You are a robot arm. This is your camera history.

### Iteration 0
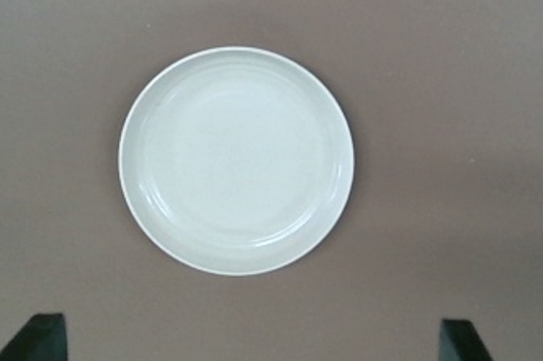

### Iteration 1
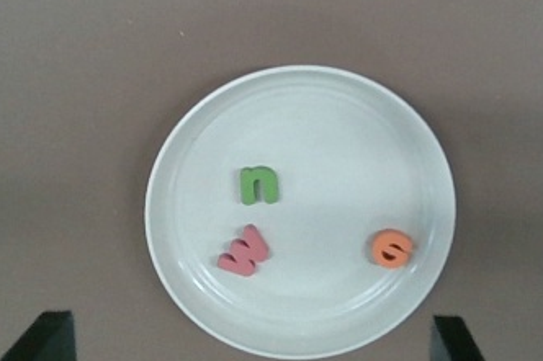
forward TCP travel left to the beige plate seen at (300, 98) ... 0.248m
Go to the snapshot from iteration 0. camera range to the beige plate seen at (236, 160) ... 0.555m
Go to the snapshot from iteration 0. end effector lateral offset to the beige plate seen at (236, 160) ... left: 0.041m
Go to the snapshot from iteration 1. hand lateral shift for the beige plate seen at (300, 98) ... right: 0.013m
